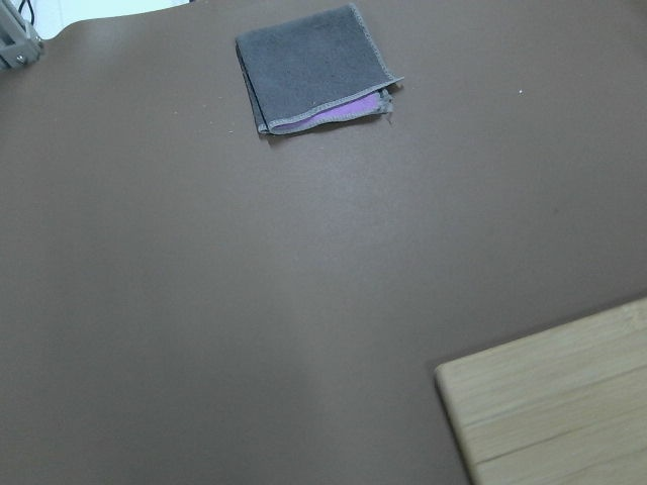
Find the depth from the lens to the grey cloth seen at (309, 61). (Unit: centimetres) 43.8 centimetres
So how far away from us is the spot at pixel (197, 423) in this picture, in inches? 12.7 inches
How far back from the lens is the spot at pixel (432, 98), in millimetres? 429 millimetres
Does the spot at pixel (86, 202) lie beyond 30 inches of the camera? no
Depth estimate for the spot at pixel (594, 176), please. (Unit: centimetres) 39.3 centimetres
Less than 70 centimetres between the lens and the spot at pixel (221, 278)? yes
